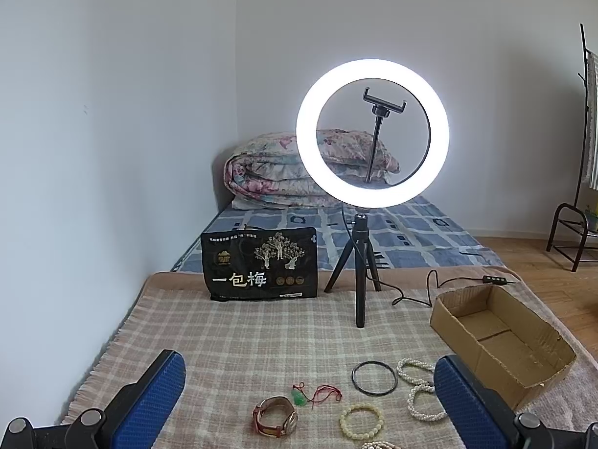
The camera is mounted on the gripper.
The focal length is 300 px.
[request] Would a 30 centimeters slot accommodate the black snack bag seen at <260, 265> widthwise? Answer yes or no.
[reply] yes
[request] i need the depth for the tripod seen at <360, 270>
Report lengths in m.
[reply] roughly 0.55 meters
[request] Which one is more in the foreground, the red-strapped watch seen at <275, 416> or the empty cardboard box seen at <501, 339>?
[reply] the red-strapped watch
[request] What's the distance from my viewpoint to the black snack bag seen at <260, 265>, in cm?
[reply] roughly 60 centimeters
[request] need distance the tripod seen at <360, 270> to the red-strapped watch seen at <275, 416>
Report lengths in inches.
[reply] roughly 12 inches
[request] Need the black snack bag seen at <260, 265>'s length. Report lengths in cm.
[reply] roughly 24 centimeters
